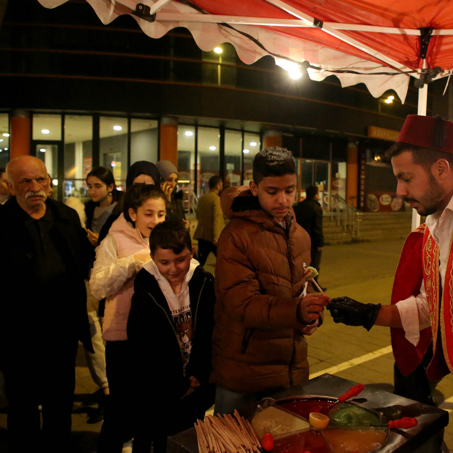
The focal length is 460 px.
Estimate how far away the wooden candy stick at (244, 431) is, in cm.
162.2
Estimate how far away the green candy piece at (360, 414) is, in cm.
171.8
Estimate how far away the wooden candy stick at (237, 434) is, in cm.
162.4
